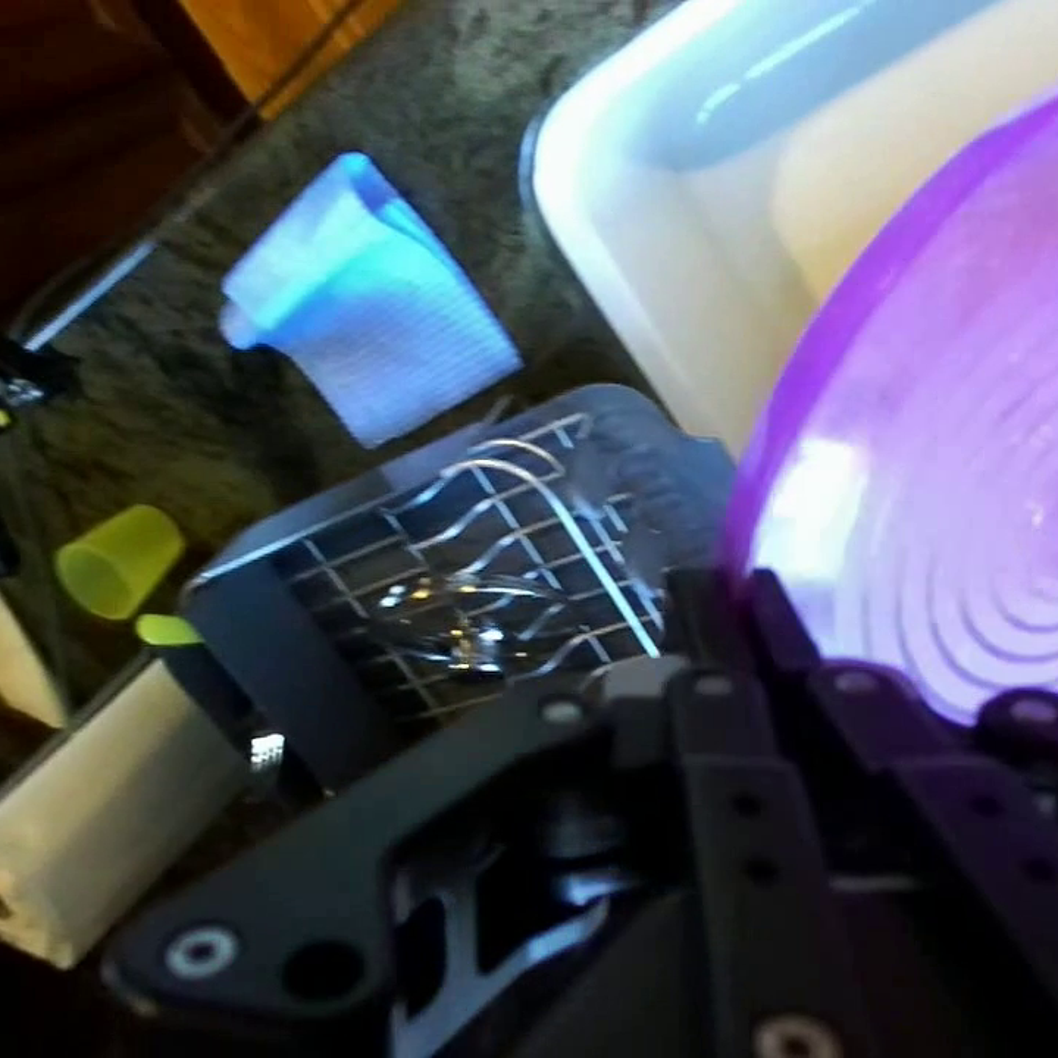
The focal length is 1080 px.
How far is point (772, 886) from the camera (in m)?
0.087
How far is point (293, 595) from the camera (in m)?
0.855
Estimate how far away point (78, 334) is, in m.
0.865
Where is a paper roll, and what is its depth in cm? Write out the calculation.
Location: (88, 816)
Edge pixels: (35, 759), (158, 879)
Span in the image = sqrt((158 - 35)^2 + (879 - 759)^2) = 172 px
Physical span: about 14.3 cm
Depth = focal length * physical span / span in the image = 1080 * 14.3 / 172 = 89.8 cm
